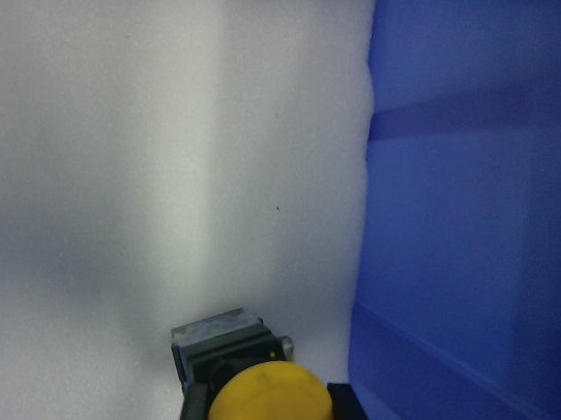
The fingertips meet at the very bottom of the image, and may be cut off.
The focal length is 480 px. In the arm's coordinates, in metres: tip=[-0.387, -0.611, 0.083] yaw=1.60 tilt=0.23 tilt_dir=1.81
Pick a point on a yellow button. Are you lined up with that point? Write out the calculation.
Yellow button: at (272, 414)
Spot straight below the gripper: (267, 412)
Offset right in the image ≈ -0.006 m
Offset up in the image ≈ 0.011 m
Image right, in the arm's axes = (cos(yaw), sin(yaw)) = (cos(1.60), sin(1.60)) = (-0.029, 1.000)
Image up, in the arm's axes = (-sin(yaw), cos(yaw)) = (-1.000, -0.029)
Move = offset right × image right + offset up × image up = -0.006 × (-0.029, 1.000) + 0.011 × (-1.000, -0.029) = (-0.011, -0.006) m
Target = tip + move = (-0.387, -0.611) + (-0.011, -0.006) = (-0.398, -0.617) m
Distance to move = √((-0.011)² + (-0.006)²) = 0.013 m
Lined up (within 0.02 m)? 0.013 < 0.02, so yes
